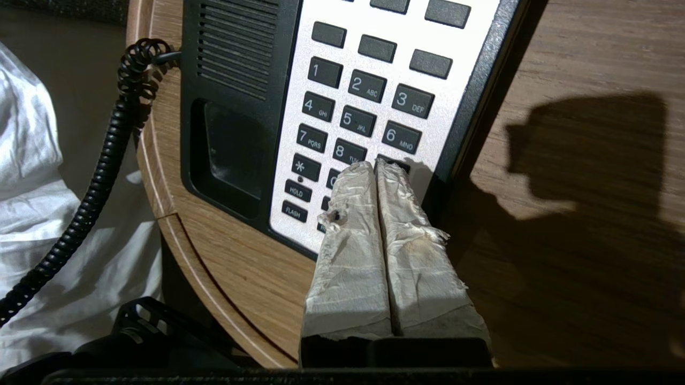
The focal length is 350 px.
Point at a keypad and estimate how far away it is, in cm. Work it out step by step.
Position in the image: (367, 84)
Edge pixels: (350, 80), (384, 91)
Size in pixels = √((384 − 350)² + (91 − 80)²) = 36 px
Real size ≈ 1.4 cm
Distance = focal length × real size ÷ size in pixels = 350 × 1.4 ÷ 36 = 13.6 cm
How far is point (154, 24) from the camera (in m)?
0.226
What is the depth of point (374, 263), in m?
0.082
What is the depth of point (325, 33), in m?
0.138
